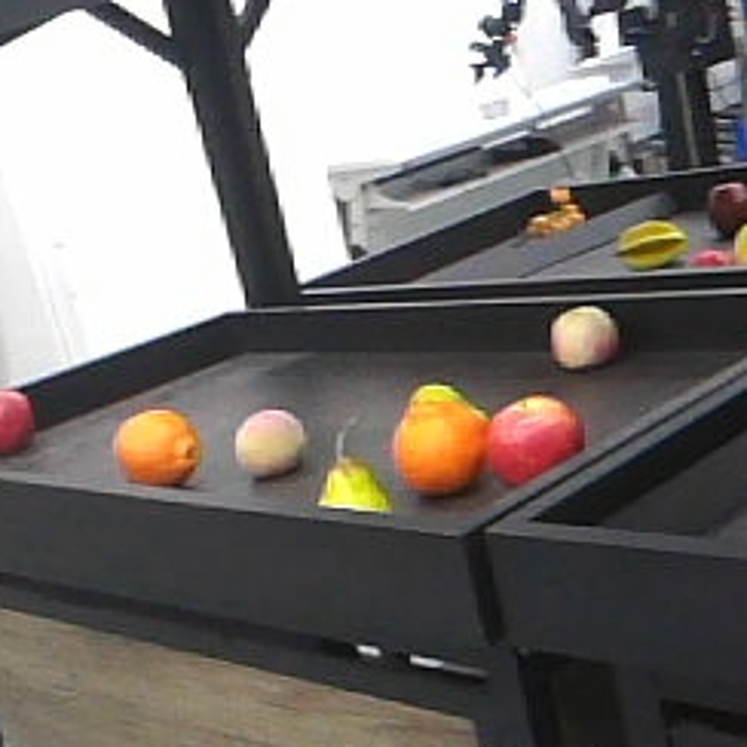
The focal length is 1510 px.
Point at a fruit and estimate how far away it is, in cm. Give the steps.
Location: (160, 448)
Endpoints: (114, 446), (200, 446)
Size in the image = 200 - 114 = 86 px
Physical size ≈ 9.4 cm
Depth = focal length * physical size / size in the image = 1510 * 9.4 / 86 = 165.0 cm
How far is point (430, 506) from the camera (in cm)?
145.2
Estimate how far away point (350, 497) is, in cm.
134.2
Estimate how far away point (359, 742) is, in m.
1.481
